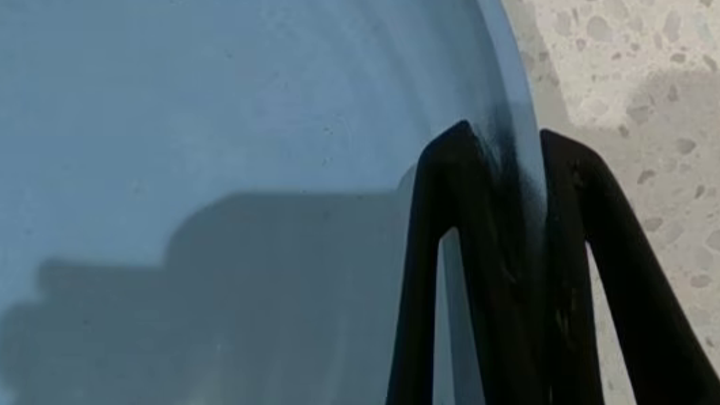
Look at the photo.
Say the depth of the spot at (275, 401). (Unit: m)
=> Somewhere near 0.136 metres.
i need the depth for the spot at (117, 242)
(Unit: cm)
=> It's about 14.9 centimetres away.
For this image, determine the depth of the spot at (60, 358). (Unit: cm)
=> Close to 14.3 centimetres.
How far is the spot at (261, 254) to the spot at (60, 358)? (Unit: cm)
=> Around 3.4 centimetres.
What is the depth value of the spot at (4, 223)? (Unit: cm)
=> It's 15.2 centimetres away.
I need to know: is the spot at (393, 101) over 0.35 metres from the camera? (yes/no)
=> No.
